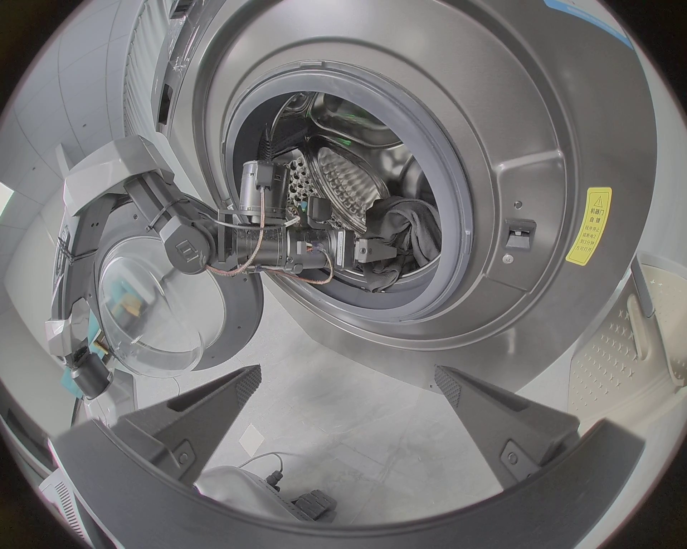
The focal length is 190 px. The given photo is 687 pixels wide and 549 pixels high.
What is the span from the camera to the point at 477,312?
0.160 metres

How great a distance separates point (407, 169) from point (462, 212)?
307mm

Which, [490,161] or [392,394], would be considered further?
[392,394]

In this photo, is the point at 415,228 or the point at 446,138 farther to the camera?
the point at 415,228

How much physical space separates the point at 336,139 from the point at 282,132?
130mm

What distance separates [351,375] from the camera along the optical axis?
529 millimetres

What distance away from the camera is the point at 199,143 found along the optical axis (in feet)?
0.638

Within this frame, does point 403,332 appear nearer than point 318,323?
Yes

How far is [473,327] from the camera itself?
0.177 m

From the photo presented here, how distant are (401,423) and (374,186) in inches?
23.48

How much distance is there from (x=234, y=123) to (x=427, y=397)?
2.088 ft

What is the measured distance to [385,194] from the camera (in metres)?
0.416

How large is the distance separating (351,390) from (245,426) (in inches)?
15.98

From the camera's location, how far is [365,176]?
0.421 meters

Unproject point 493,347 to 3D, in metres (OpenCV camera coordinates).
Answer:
(0.176, 0.086, 0.172)

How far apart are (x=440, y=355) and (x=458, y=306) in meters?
0.123

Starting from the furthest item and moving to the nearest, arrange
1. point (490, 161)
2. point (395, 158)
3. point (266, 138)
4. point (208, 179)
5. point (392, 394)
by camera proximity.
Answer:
point (392, 394), point (395, 158), point (208, 179), point (266, 138), point (490, 161)

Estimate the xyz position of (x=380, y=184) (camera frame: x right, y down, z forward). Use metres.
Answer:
(0.087, -0.213, 0.411)

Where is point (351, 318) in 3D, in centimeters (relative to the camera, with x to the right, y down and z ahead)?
(1.5, 8.2, 33.6)

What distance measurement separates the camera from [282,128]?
1.136 feet

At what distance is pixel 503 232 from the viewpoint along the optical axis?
0.101 metres

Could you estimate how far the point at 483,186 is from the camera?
3.58 inches

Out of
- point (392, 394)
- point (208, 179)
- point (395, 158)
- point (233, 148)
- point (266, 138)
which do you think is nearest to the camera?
point (233, 148)
